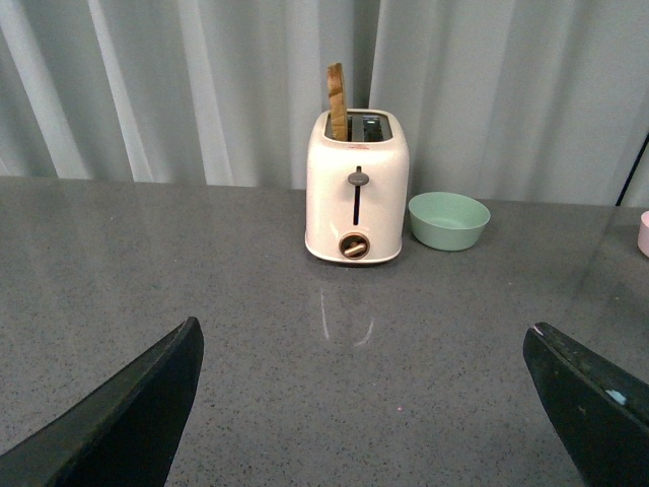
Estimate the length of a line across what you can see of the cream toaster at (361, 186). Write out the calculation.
Actual span: about 12.2 cm
Opposite edges: (306, 184), (405, 188)
Span in the image = sqrt((405 - 306)^2 + (188 - 184)^2) = 99 px
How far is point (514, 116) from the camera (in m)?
0.675
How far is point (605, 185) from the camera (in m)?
0.710
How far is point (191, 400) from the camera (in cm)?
9.4
